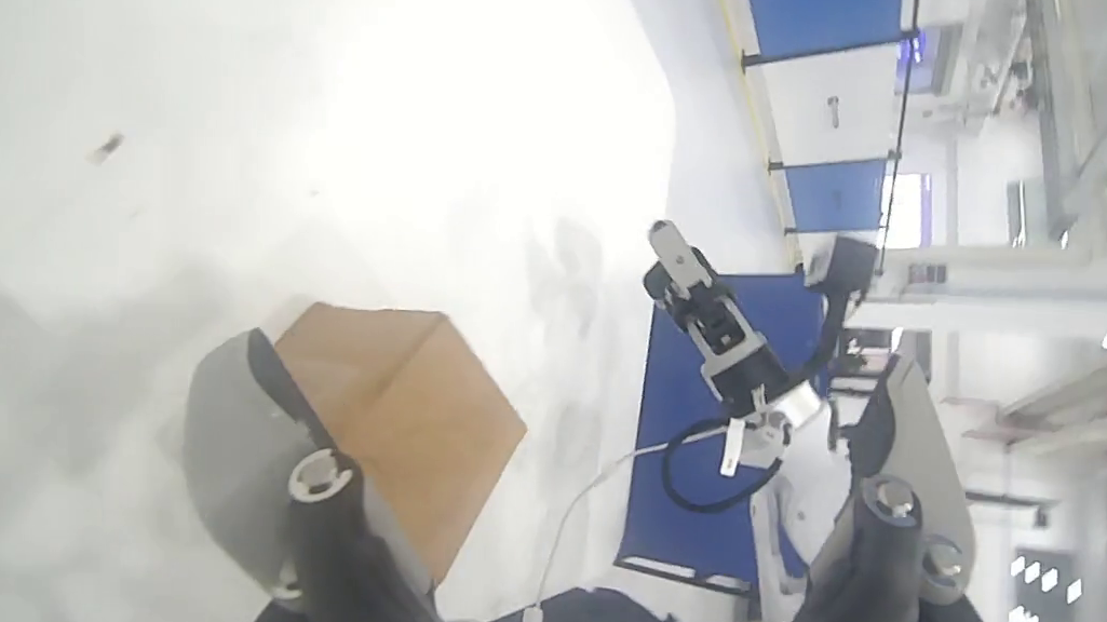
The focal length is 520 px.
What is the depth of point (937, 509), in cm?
8.9
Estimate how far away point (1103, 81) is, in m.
4.714
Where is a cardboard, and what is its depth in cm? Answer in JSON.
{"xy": [400, 389], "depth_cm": 17.9}
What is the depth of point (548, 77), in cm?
41.0
